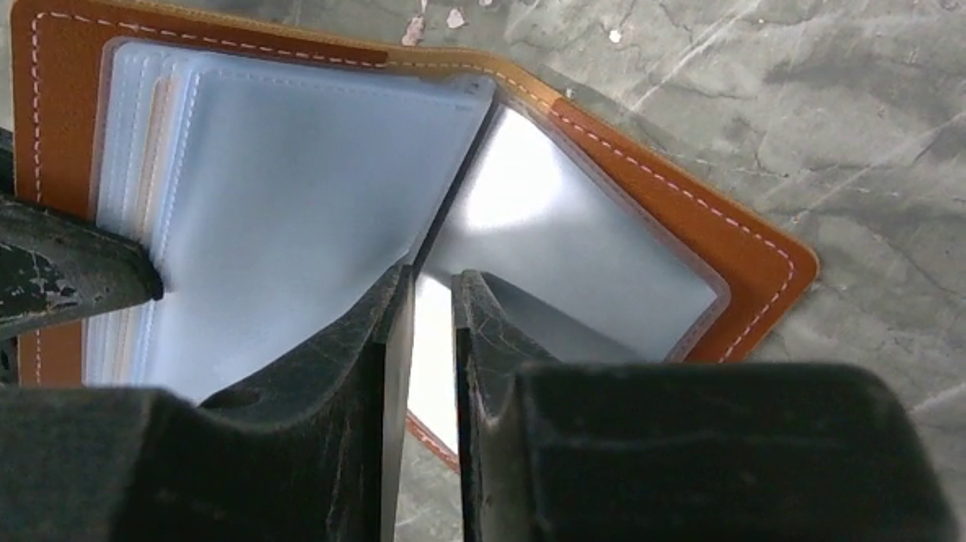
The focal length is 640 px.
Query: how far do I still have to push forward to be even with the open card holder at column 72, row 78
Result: 1.6 centimeters.
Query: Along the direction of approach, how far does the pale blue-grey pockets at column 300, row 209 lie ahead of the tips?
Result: 0.9 centimeters.
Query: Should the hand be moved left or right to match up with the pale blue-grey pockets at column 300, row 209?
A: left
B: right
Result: A
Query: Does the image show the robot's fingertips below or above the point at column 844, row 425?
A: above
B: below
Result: A
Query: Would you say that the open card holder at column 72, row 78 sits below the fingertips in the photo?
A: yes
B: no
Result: B
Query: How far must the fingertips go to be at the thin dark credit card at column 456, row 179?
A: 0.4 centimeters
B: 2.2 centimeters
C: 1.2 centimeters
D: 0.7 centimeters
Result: B
